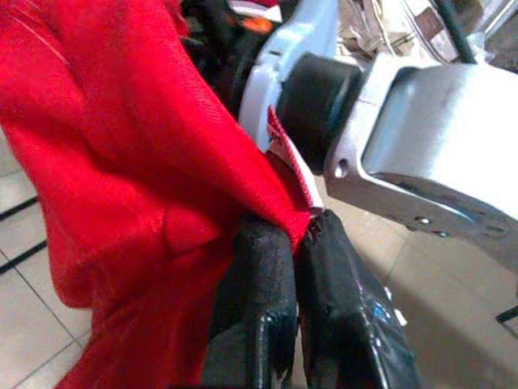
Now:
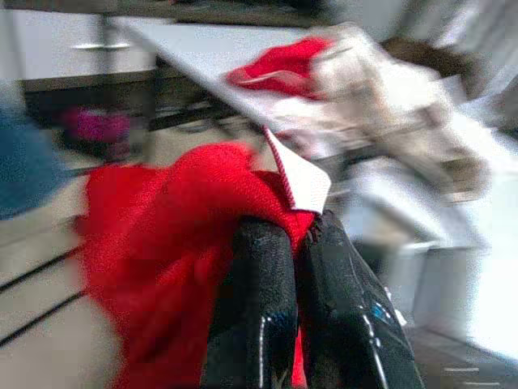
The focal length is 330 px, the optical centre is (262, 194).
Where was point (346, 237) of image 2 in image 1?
on the gripper
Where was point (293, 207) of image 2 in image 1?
moved
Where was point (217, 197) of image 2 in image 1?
moved
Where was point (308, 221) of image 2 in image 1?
on the gripper
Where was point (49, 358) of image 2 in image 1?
[50, 289]
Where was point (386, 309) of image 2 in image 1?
on the gripper
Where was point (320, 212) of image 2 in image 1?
on the gripper
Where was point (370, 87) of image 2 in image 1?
out of view
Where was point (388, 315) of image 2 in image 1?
on the gripper
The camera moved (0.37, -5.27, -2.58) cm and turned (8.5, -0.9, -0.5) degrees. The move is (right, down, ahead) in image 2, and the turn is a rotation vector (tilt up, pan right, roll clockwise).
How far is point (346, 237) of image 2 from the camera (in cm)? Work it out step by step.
Match in image 1: it moves with the camera, so can't triangulate
Depth: about 7.6 cm
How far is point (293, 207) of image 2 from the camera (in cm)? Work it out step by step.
Match in image 1: it moved, so can't triangulate
Depth: about 7.7 cm
